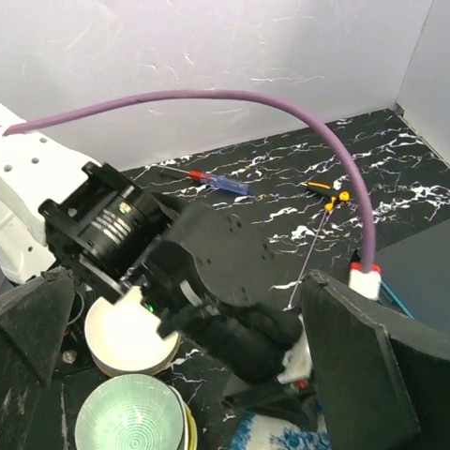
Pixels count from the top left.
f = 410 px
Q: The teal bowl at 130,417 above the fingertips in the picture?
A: no
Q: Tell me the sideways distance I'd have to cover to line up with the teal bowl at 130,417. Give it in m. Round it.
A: 0.07 metres to the left
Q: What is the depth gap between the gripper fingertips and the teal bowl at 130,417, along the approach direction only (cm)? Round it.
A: 4 centimetres
